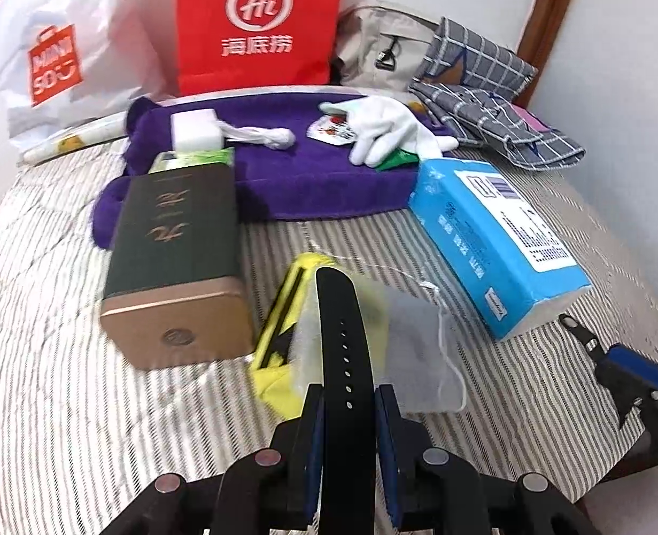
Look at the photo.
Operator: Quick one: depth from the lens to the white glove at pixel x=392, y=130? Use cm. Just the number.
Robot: 32.2
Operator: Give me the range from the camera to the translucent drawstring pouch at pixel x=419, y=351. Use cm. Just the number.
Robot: 19.7
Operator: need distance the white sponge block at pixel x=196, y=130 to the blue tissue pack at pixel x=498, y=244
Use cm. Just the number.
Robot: 30.0
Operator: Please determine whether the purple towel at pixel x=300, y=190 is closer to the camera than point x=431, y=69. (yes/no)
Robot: Yes.
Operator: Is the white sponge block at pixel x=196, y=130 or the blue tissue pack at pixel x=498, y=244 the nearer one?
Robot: blue tissue pack
